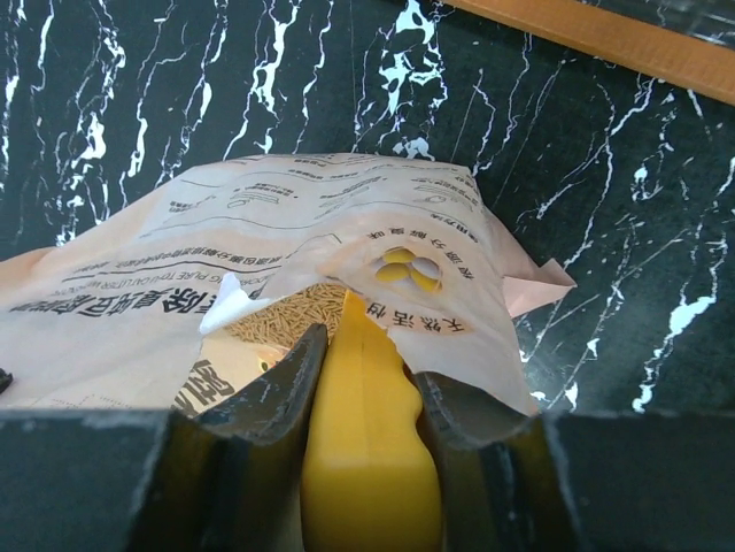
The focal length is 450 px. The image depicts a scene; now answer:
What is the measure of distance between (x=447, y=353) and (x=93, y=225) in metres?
0.428

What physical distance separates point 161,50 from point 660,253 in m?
0.402

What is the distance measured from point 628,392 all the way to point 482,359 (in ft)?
0.704

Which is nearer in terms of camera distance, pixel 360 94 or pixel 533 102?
pixel 533 102

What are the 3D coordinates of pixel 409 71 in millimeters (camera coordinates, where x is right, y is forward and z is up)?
(25, 299, 139)

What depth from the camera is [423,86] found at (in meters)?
0.296

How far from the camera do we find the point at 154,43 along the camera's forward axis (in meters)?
0.372

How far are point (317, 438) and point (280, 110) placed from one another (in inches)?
12.04

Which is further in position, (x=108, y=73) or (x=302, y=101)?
(x=108, y=73)

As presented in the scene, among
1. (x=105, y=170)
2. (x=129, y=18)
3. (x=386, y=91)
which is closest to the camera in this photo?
(x=386, y=91)

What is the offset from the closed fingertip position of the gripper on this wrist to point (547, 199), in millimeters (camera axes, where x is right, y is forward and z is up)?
(110, 128, 70)

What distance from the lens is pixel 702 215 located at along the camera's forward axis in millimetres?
249

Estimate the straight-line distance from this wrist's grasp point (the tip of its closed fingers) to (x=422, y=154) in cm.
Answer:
18.9

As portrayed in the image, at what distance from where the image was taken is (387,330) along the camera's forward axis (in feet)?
0.376

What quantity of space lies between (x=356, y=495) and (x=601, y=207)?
25.2 centimetres

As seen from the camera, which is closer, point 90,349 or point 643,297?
point 90,349

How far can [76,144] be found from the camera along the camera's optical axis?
42.0 centimetres

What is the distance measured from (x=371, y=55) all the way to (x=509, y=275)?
17.6 centimetres

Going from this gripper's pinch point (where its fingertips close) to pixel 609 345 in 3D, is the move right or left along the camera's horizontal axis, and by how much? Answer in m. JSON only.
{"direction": "right", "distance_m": 0.148}

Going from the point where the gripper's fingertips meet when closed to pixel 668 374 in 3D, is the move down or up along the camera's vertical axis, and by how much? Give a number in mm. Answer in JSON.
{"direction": "down", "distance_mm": 36}

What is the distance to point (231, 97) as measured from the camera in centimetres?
35.1

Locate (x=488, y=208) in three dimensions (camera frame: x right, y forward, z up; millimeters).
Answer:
(75, 291, 47)

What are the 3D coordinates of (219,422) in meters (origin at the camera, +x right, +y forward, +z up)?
(-0.025, 0.075, -0.024)

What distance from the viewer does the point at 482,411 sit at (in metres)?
0.083

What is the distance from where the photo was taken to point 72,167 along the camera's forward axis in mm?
425

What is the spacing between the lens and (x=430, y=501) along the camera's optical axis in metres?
0.073

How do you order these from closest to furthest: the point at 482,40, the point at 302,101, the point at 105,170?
the point at 482,40, the point at 302,101, the point at 105,170
